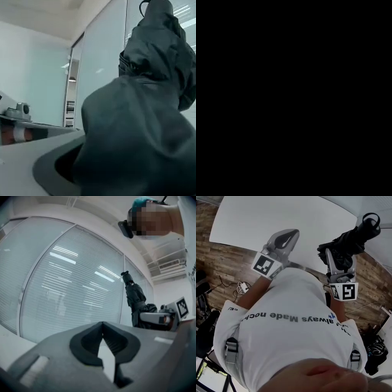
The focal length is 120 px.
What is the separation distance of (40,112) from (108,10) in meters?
2.730

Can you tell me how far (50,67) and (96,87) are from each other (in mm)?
2083

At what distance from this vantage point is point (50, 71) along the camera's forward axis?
10.505 feet

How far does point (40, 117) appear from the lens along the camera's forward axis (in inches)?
123.04

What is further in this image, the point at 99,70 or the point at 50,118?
the point at 50,118

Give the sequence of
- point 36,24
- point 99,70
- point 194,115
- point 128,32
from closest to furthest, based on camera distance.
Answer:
point 194,115 → point 128,32 → point 99,70 → point 36,24

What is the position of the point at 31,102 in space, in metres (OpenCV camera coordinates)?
(-1.612, 0.156, 3.041)

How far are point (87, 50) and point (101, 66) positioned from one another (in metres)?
0.682

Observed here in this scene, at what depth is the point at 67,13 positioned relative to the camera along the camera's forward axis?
3300mm

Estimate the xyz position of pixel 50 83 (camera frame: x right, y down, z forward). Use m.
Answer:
(-1.204, -0.339, 3.211)

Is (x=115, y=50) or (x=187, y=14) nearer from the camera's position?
(x=187, y=14)

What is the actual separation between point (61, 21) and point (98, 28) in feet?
7.235

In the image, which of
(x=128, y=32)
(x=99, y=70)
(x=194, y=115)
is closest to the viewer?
(x=194, y=115)

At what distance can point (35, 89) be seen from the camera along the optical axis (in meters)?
3.077

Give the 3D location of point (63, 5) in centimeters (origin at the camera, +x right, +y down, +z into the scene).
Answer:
(-124.5, -274.2, 325.2)

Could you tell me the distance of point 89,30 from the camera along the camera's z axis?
6.952 feet

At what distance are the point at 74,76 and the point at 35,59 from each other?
1079 millimetres

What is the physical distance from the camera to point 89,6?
227.9 centimetres

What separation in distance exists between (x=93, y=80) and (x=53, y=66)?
1.972 meters

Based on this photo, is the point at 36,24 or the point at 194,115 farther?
the point at 36,24

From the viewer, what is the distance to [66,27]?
3.304 m

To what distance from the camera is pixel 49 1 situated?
3065 millimetres

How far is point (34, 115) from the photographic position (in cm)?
306.6
